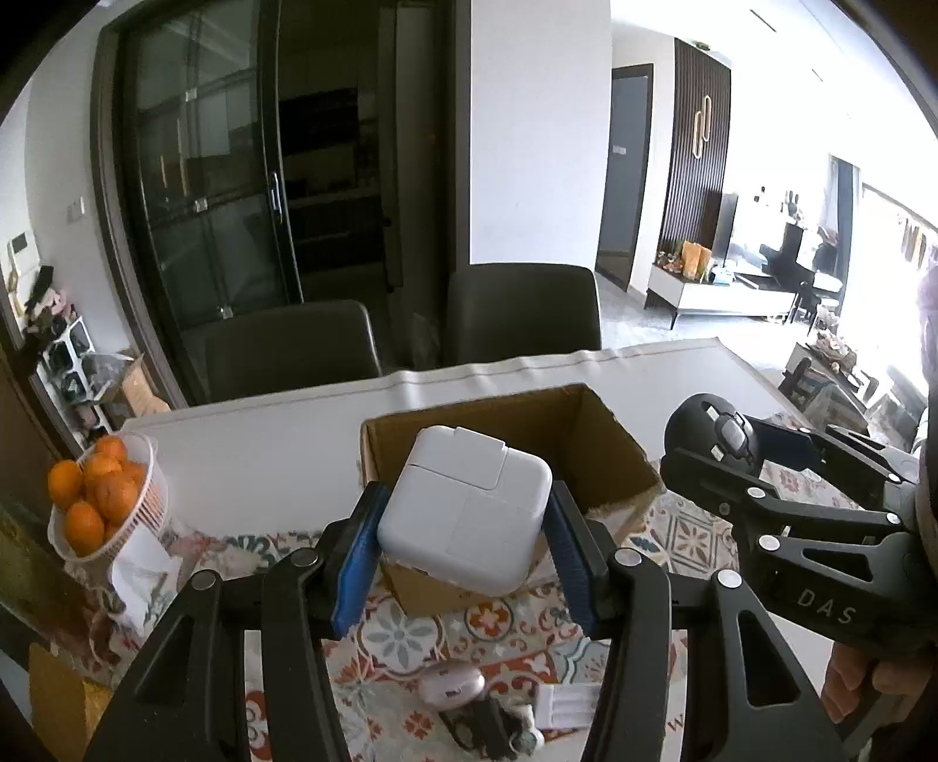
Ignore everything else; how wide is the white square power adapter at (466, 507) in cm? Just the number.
4.3

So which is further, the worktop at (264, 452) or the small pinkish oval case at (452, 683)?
worktop

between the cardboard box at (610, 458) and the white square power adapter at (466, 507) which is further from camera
cardboard box

